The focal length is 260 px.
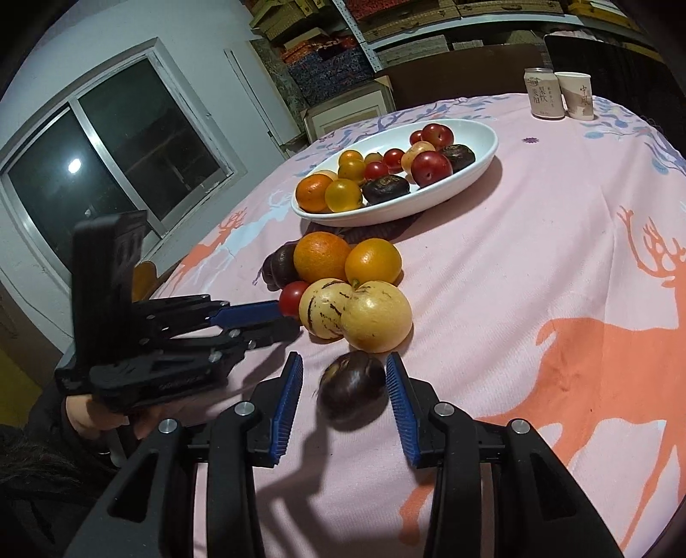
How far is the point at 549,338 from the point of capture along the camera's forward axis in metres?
0.098

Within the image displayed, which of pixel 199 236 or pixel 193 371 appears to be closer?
pixel 193 371

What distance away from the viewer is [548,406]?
0.284 ft

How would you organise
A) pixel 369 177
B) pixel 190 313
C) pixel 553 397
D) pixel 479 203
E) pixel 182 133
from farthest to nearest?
1. pixel 182 133
2. pixel 369 177
3. pixel 479 203
4. pixel 190 313
5. pixel 553 397

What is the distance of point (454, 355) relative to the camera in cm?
12.7

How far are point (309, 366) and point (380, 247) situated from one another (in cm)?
9.1

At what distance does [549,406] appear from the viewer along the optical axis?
0.283ft

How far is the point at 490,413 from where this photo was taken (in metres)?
0.096

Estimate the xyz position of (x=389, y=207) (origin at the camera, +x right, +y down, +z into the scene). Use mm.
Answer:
(34, -66, 193)

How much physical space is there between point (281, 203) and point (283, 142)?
4.498ft

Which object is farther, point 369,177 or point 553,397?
point 369,177

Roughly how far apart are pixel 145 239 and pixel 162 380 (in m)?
1.384

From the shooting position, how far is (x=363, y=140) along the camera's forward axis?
0.369 metres

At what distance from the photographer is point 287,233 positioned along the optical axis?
1.083ft

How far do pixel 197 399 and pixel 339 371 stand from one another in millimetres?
153

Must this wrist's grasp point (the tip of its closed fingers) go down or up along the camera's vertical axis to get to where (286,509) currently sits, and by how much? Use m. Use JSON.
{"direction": "down", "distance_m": 0.078}

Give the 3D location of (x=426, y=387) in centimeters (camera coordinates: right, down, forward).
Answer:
(3.0, 3.5, 9.0)

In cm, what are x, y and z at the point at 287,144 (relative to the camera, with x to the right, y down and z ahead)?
(-36.9, -96.2, 149.1)

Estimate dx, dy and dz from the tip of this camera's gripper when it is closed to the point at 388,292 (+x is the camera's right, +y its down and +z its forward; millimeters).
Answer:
(22, -36, 9)

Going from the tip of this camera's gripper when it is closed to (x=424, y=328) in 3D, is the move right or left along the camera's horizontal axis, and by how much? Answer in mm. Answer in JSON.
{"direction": "right", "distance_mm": 45}

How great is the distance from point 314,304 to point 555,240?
173mm

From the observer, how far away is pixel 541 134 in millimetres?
241

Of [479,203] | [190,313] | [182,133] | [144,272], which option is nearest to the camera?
[190,313]

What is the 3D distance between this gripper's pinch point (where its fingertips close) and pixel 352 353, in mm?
7

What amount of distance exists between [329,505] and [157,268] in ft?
4.575

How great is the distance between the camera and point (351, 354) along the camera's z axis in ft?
0.423

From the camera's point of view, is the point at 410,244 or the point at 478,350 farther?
the point at 410,244
